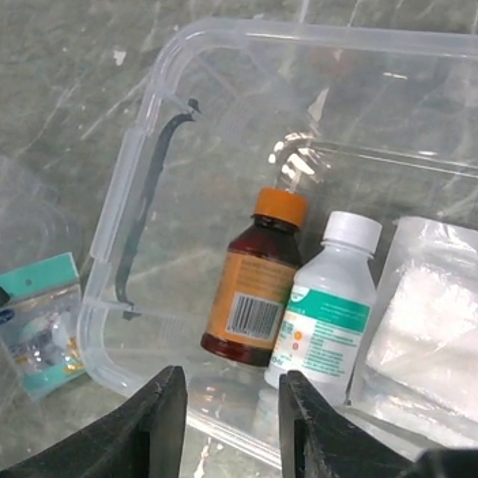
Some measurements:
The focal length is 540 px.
The estimate for the length of the brown bottle at pixel <262, 263> is 9.8 cm.
The camera sees the white cap at pixel <353, 229> at a depth of 27.8 cm.
To fit around the brown bottle at pixel <262, 263>, the fingers should spread 3.8 cm.
Along the camera's viewing axis, the white bottle at pixel <331, 300> is 27.1 cm out.
The distance from the camera to the orange cap at pixel <279, 204> is 29.9 cm.
